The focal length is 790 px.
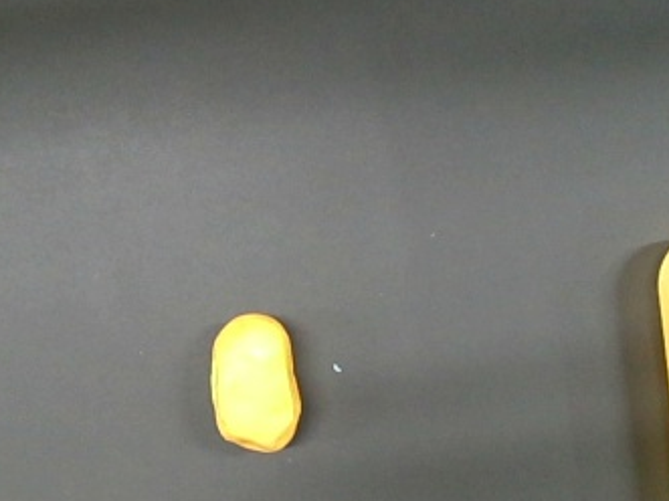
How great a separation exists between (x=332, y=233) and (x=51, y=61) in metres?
0.230

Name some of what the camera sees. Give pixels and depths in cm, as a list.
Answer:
- potato (255, 382): 50.0 cm

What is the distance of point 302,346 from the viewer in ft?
1.822

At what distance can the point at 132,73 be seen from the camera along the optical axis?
545 millimetres

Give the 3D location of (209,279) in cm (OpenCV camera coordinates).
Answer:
(-8.9, 2.1, 55.0)

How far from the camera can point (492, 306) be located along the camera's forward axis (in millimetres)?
564

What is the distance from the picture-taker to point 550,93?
0.565 m

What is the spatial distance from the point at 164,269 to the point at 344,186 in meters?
0.139

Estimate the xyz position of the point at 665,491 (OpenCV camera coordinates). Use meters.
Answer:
(0.239, 0.175, 0.573)

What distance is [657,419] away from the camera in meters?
0.572

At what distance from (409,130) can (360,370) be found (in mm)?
172

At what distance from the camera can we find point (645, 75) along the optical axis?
0.570m

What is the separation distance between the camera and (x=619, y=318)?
0.569 meters

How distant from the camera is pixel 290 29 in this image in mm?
552

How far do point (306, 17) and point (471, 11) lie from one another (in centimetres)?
11.5
